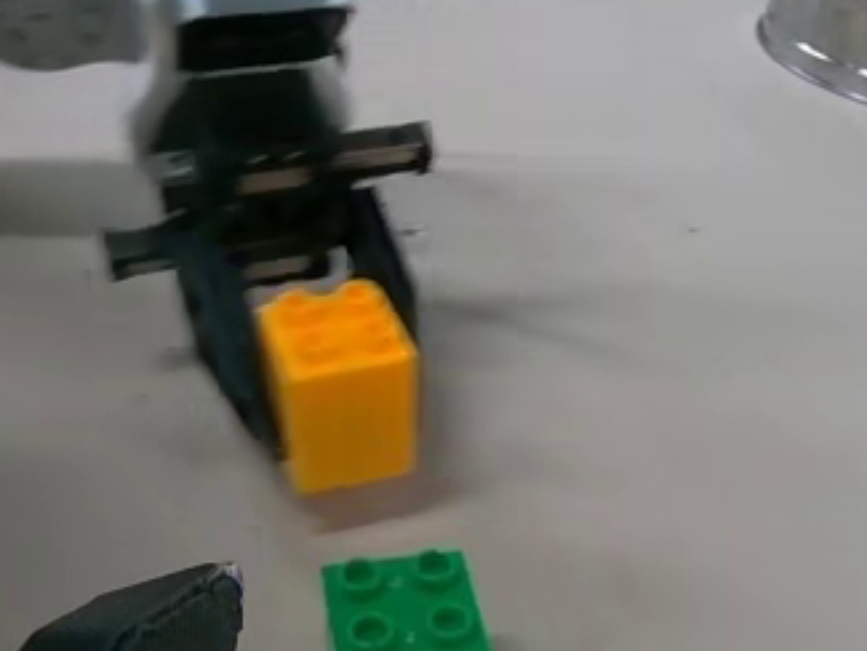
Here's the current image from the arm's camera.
Am I right that the orange-yellow cube at column 337, row 348 is wider than 0.05 m?
A. Yes
B. No
B
